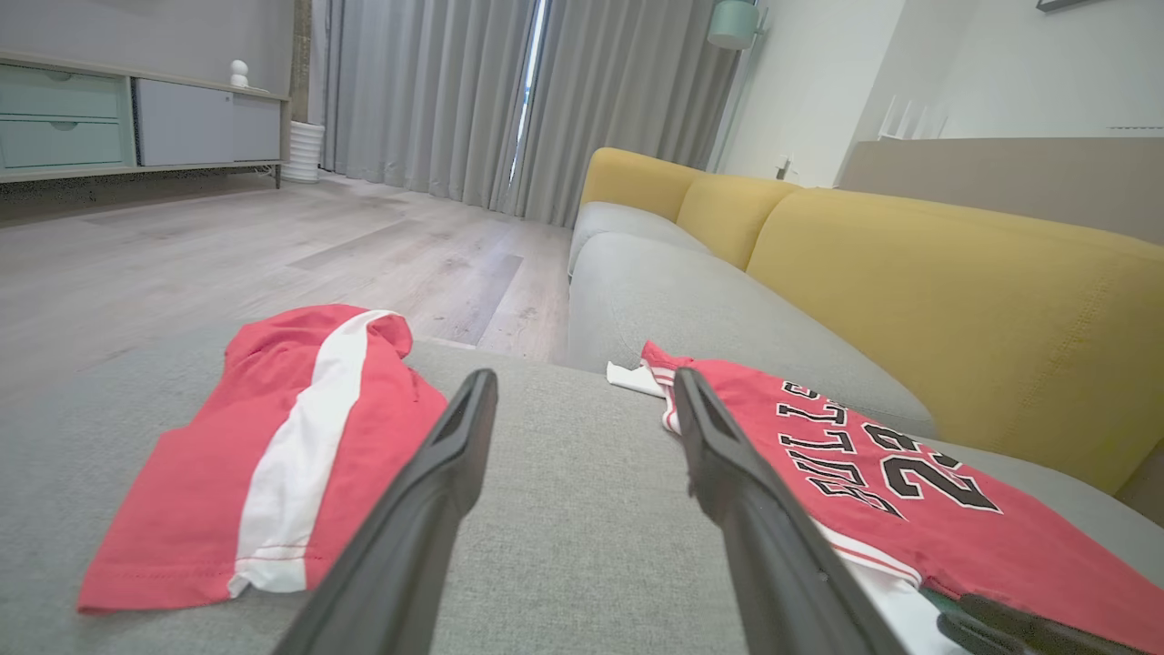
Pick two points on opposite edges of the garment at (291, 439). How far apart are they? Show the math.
True size ≈ 20.8 cm
Opposite edges: (167, 608), (385, 311)
Size in pixels = sqrt((385 - 167)^2 + (608 - 311)^2) = 368 px
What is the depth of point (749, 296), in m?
1.065
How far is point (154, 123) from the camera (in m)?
1.595
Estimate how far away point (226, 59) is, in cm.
226.6
